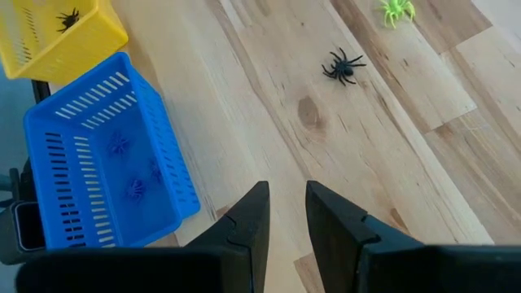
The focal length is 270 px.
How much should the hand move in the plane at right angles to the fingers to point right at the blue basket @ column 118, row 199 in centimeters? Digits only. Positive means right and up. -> [-15.4, -8.3]
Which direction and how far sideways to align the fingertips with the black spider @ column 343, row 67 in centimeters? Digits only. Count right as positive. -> 5.5
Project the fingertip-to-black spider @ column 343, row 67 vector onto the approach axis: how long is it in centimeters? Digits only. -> 13.8
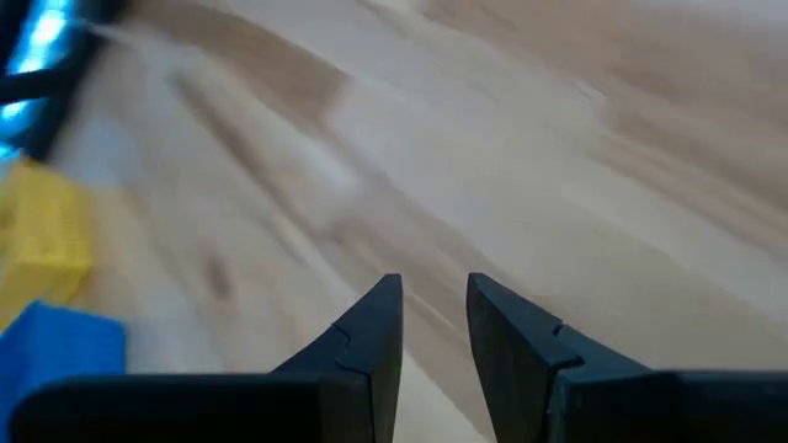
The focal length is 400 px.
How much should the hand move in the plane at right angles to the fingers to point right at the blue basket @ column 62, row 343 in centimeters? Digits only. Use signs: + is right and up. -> [-24.0, -11.6]
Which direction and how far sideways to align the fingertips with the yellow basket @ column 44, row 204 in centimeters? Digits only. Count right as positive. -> -35.4
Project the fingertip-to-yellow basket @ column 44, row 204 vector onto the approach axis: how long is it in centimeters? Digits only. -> 26.7
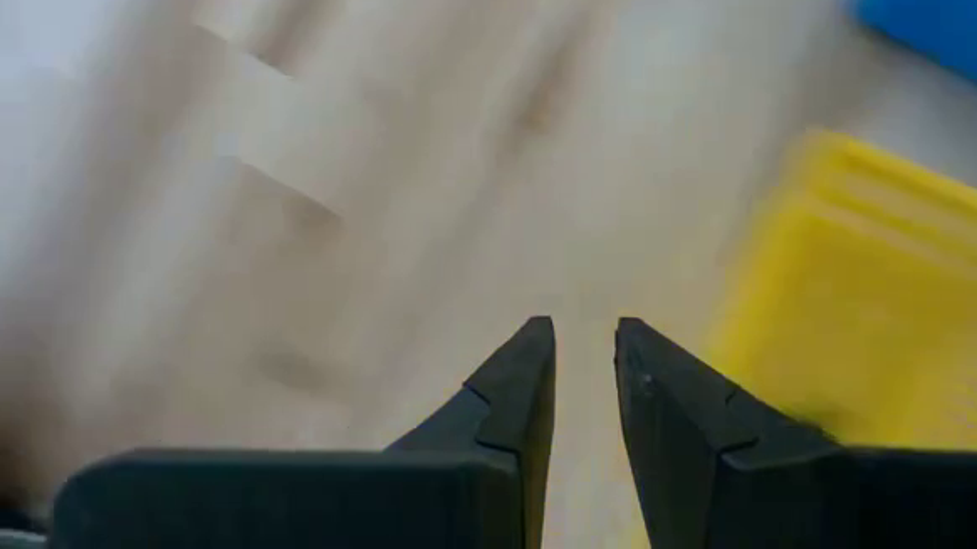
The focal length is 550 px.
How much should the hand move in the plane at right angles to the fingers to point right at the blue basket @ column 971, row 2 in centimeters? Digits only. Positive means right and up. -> [11.4, 7.0]
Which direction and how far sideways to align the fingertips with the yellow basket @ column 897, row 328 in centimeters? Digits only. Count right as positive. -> 12.6
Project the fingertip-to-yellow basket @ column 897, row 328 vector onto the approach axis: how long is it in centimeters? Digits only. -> 8.8
